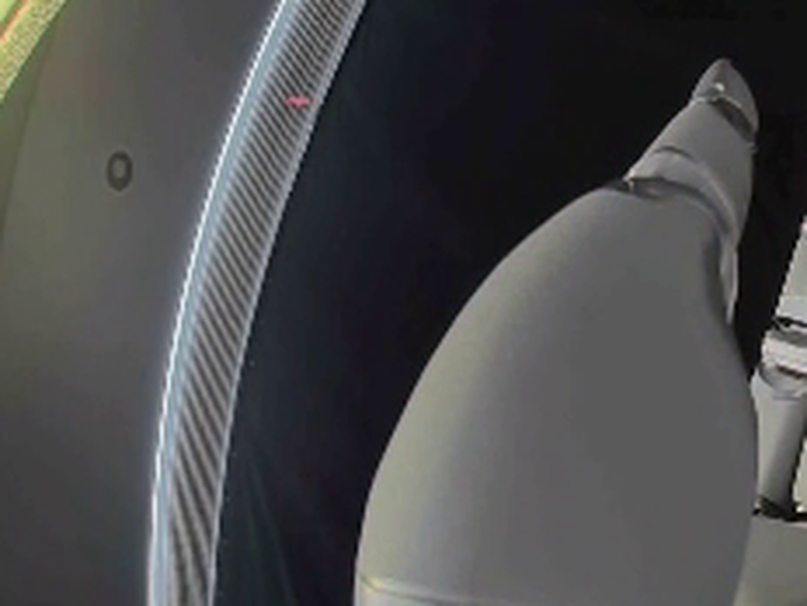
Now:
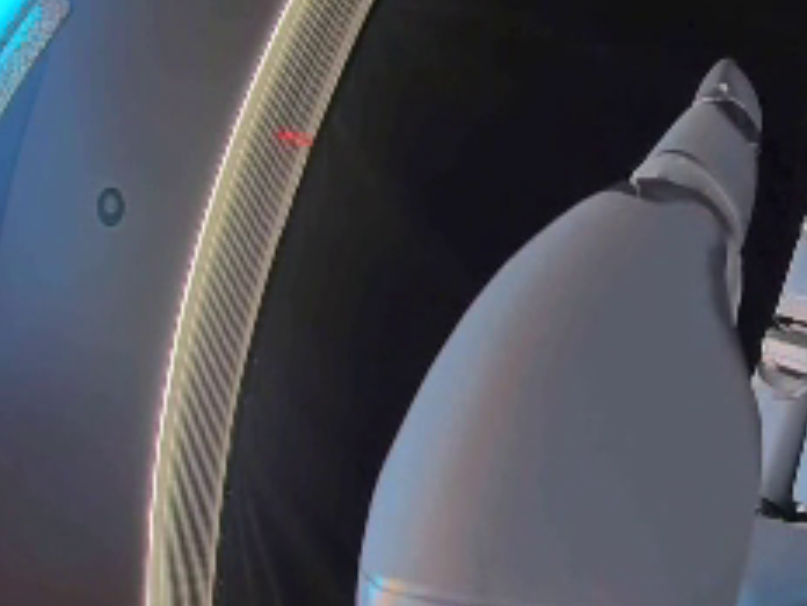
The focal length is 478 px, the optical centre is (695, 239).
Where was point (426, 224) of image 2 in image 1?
[431, 187]
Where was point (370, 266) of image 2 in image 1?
[375, 228]
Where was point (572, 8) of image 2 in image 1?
out of view
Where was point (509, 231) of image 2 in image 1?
[513, 195]
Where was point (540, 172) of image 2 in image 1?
[545, 138]
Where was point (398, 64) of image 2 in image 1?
[405, 30]
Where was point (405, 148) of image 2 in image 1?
[411, 112]
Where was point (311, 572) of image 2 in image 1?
[312, 530]
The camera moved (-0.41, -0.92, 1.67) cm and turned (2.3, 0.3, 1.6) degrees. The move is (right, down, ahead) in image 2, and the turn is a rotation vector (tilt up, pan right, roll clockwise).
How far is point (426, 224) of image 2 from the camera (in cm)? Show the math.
In image 1: (431, 187)
Lens distortion: too large to triangulate
Depth by eye ≈ 86.8 cm
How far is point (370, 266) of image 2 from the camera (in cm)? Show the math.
In image 1: (375, 228)
Lens distortion: too large to triangulate
Depth by eye ≈ 89.6 cm
